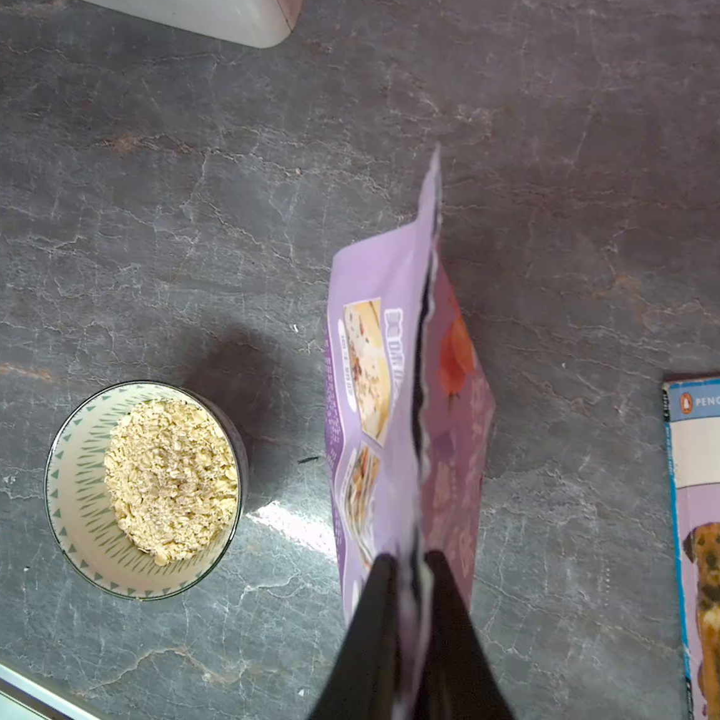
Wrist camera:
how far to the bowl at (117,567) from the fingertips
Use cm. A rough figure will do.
24 cm.
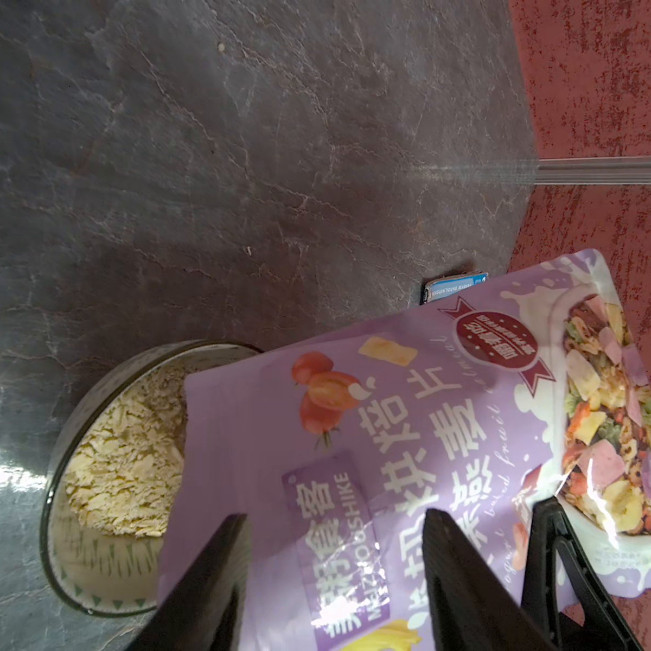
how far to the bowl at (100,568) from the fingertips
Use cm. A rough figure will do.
12 cm.
